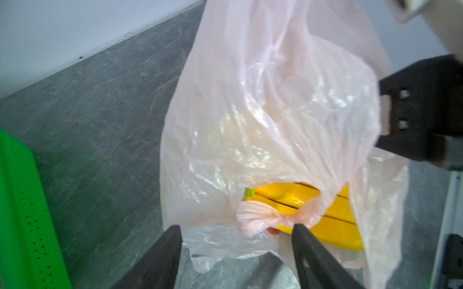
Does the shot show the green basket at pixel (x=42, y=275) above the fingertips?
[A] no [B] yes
A
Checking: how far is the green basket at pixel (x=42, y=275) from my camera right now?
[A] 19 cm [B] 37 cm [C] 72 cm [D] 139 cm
A
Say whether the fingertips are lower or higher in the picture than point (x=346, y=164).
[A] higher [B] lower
B
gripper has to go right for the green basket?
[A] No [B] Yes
A
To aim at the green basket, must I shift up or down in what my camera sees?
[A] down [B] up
A
